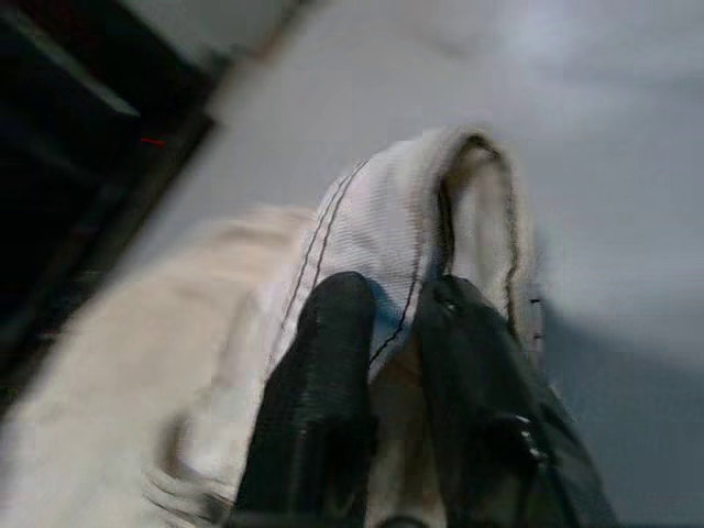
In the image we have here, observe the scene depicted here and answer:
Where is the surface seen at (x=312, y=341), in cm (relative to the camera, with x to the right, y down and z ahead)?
(-0.6, 1.2, 7.1)

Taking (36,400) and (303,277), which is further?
(36,400)

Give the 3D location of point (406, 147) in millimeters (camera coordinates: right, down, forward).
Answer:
(13, -28, 109)

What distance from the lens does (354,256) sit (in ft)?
0.356

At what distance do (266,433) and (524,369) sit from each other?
0.039 metres

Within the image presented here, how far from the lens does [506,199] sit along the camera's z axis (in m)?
0.108

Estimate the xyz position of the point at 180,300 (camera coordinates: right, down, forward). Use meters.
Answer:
(-0.123, 0.026, 0.320)

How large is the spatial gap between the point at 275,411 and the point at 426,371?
0.030 m

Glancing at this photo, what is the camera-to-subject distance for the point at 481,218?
0.353ft

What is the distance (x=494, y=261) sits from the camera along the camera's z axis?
10.6 centimetres

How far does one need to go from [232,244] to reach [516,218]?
251 mm

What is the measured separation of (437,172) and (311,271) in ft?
0.138

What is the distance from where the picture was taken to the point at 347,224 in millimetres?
113

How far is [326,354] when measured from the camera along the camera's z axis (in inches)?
2.70

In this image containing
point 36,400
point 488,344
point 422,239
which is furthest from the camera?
point 36,400

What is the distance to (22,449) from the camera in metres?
0.365

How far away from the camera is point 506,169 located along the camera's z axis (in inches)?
4.24

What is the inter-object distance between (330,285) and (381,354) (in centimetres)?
2.0

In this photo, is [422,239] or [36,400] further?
[36,400]

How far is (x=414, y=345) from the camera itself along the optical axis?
94 millimetres

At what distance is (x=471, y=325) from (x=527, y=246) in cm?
4.0

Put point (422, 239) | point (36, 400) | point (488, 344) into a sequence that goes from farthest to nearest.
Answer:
point (36, 400) > point (422, 239) > point (488, 344)
